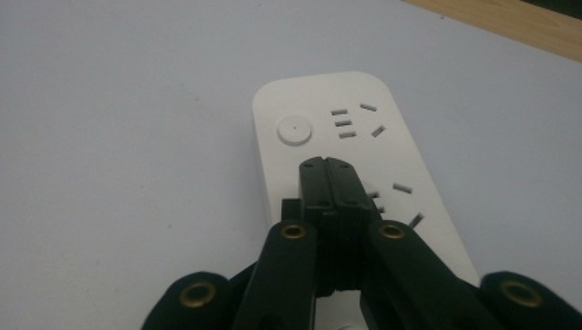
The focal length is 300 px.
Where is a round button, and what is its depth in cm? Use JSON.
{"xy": [294, 128], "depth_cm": 12.7}
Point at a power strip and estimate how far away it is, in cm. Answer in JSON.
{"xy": [326, 114], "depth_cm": 13.3}
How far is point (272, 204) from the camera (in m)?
0.096
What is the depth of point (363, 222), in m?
0.070
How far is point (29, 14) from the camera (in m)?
0.200
